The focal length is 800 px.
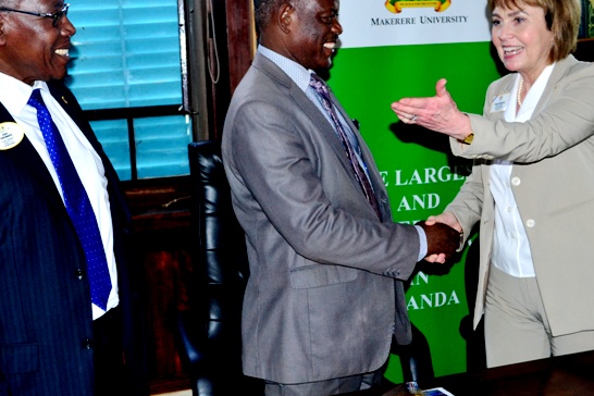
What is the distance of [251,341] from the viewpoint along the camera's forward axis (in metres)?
2.27

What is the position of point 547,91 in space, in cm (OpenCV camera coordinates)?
(75, -32, 240)

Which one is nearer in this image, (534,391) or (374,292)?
(534,391)

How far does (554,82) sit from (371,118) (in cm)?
102

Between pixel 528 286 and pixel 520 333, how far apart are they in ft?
0.51

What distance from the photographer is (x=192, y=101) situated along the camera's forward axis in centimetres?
384

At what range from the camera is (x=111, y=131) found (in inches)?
146

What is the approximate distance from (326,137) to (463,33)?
4.57 feet

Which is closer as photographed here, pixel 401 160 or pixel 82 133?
pixel 82 133

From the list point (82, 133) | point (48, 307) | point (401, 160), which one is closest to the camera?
point (48, 307)

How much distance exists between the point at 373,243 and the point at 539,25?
33.9 inches

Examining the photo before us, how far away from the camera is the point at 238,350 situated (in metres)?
2.45

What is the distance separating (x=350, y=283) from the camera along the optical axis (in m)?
2.24

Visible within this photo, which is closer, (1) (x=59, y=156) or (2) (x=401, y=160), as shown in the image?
(1) (x=59, y=156)

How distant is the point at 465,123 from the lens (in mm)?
2202

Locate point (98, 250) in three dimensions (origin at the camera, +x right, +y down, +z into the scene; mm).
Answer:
(-493, 131, 1973)

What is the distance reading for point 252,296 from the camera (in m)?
2.29

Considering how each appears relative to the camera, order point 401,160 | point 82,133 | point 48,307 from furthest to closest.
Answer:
point 401,160, point 82,133, point 48,307

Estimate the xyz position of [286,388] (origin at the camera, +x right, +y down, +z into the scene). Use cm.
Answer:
(-3, 54, 226)

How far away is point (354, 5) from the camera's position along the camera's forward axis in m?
3.23

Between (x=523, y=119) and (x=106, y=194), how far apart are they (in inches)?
49.9

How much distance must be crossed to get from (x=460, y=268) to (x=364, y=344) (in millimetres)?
1299

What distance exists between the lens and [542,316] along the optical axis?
2348 mm
